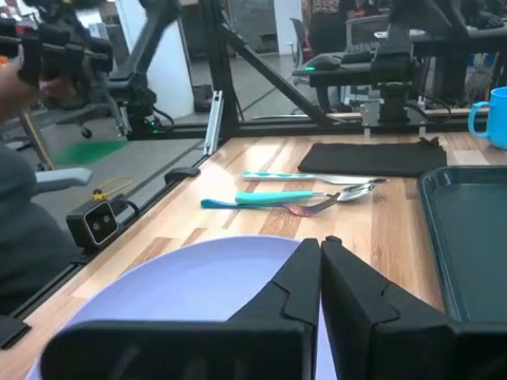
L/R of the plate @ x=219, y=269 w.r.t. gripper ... left
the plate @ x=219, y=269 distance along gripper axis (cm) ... 20.1
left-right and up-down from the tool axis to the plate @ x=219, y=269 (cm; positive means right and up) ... [-7.8, -13.9]
